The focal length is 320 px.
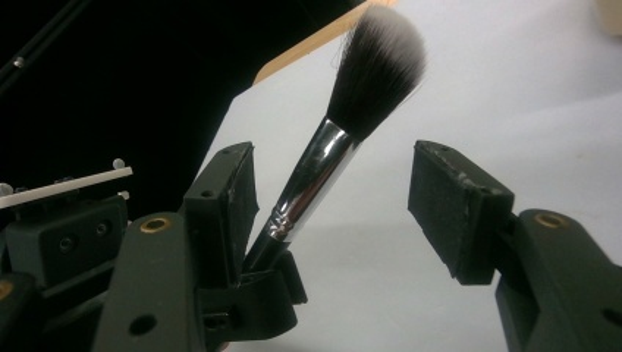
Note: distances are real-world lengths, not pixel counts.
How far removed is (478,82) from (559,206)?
0.115m

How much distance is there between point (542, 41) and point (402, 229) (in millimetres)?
163

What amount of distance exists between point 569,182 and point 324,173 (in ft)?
0.466

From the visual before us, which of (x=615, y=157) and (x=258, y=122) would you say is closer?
(x=615, y=157)

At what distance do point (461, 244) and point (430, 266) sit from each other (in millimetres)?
122

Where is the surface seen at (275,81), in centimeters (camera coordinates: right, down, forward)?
(-5.6, -15.0, 50.6)

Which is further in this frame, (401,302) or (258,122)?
(258,122)

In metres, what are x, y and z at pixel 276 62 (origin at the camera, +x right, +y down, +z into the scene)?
(-0.065, -0.218, 0.612)

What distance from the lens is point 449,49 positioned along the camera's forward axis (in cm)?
28.0

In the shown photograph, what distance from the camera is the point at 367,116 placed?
0.098 m

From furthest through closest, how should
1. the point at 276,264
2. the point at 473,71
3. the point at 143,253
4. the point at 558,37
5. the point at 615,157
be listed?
the point at 473,71 → the point at 558,37 → the point at 615,157 → the point at 276,264 → the point at 143,253

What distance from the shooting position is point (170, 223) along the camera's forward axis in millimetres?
72

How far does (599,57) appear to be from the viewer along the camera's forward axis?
0.188 meters

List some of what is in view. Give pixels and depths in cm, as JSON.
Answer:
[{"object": "ferrule", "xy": [308, 188], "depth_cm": 10.9}, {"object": "bristles", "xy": [377, 69], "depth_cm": 9.2}]

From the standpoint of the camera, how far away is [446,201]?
3.41 inches

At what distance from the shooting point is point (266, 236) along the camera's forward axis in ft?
0.384

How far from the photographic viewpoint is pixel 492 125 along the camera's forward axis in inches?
8.37

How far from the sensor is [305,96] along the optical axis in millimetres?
413
